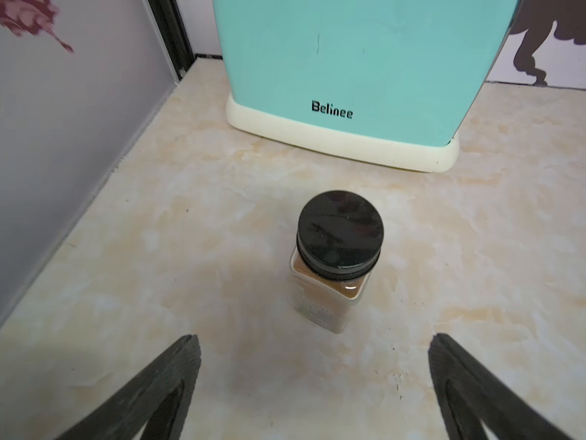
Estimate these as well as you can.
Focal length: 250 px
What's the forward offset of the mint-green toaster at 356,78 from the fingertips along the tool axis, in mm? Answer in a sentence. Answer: Depth-wise, along the approach, the mint-green toaster at 356,78 lies in front of the fingers by 178 mm.
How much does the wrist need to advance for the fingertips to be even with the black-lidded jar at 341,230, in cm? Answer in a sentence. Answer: Moving straight along its axis, the tool tip reaches the level of the black-lidded jar at 341,230 after 3.8 cm.
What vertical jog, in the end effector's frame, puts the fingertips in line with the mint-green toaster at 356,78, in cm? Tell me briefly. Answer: Shift 8.7 cm up.
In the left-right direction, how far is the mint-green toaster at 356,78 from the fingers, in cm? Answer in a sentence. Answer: The TCP must translate sideways to align with the mint-green toaster at 356,78, by 3.9 cm right.
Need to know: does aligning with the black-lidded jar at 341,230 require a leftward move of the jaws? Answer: no
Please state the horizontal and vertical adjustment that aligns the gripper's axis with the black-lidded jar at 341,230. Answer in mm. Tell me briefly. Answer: Move 14 mm right and 28 mm up.
